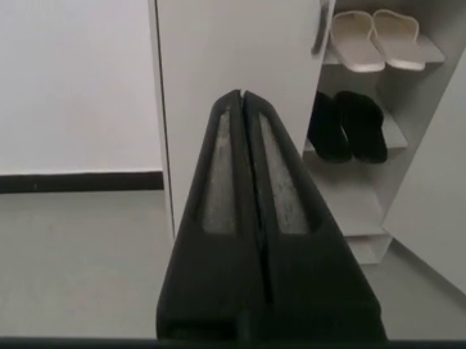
Q1. Would the black slipper appear on the right or left if this photo were shown unmirrored?
A1. Right.

Q2. Should someone behind the camera, looking the same way, grab the black slipper with their right or left hand to avoid reaching across their body?
A2. Right.

